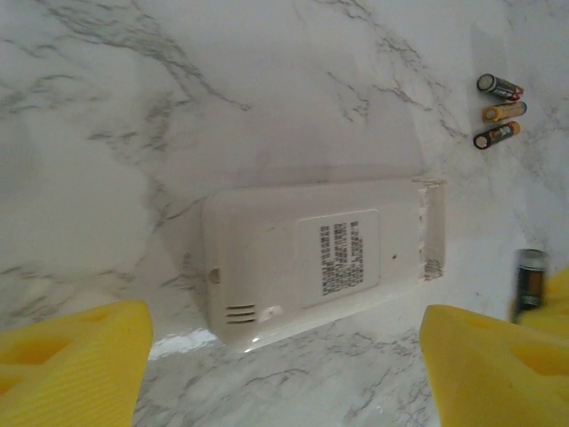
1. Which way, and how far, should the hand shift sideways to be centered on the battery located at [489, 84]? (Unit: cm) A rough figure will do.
right by 12
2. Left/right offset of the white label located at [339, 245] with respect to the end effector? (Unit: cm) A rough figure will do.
right by 2
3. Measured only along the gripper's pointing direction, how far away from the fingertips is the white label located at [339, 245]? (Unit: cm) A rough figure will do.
4
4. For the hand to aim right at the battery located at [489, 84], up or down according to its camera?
up
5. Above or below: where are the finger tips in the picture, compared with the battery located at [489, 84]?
below
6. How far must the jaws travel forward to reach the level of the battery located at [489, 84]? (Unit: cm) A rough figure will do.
15
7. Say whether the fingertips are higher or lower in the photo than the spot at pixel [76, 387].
higher
